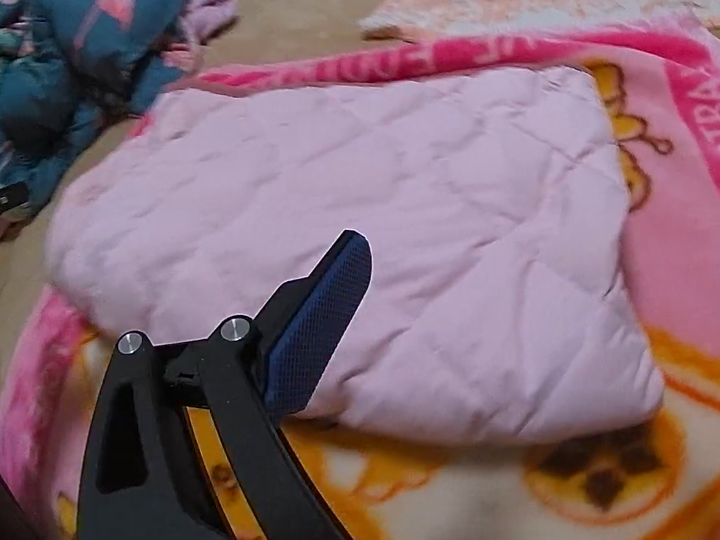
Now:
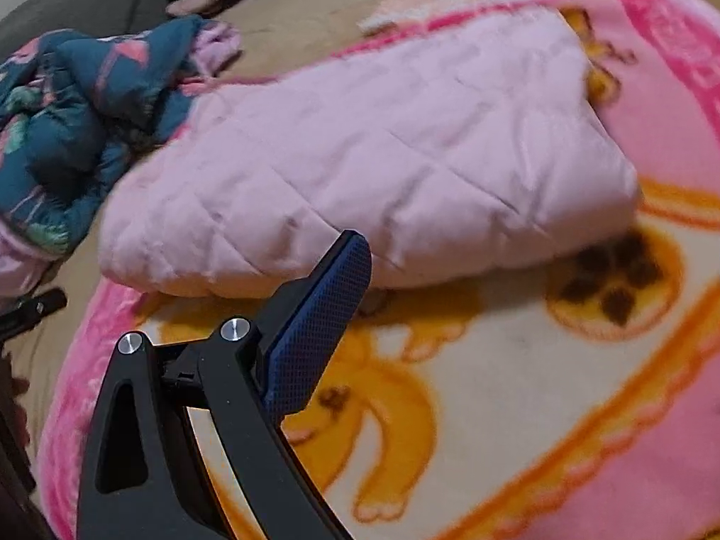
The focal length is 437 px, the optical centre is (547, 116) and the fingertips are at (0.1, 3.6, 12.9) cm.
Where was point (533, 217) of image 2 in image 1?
[524, 423]
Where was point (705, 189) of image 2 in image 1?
out of view
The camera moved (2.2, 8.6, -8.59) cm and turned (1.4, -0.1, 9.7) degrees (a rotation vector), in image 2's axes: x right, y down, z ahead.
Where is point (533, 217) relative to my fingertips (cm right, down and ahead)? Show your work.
Same point in image 1: (524, 423)
Lens distortion: too large to triangulate
Depth by eye ≈ 24.9 cm
Right of the camera = (x − centre x) × depth / focal length = (533 − 547) × 24.9 / 437 = -0.8 cm
Down from the camera = (y − centre y) × depth / focal length = (217 − 116) × 24.9 / 437 = 5.8 cm
Offset = (right, down, depth) − fingertips = (-0.8, 5.8, 24.9) − (0.1, 3.6, 12.9) = (-0.9, 2.2, 12.0) cm
Would the fingertips close on that exact spot? no
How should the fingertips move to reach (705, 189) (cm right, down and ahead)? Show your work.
Same point in image 1: out of view, so can't triangulate
Depth by eye ≈ 31.8 cm
Right of the camera ≈ 12.2 cm
Down from the camera ≈ 5.6 cm
Offset = (right, down, depth) − fingertips = (12.2, 5.6, 31.8) − (0.1, 3.6, 12.9) = (12.1, 2.0, 18.9) cm
Would the fingertips close on that exact spot? no
